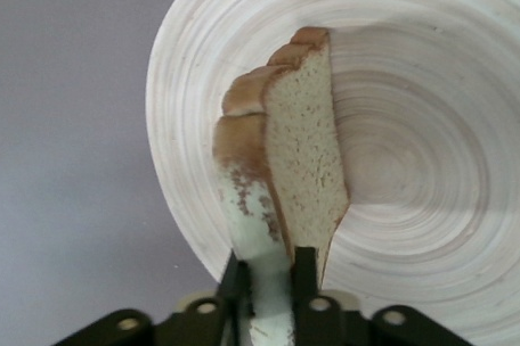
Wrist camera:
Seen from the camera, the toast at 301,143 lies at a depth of 17.3 centimetres.
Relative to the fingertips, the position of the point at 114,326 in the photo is lower.
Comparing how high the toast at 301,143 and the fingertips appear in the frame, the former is higher.
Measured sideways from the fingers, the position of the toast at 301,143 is 1.1 centimetres right.
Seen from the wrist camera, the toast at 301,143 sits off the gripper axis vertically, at 4.5 centimetres up.
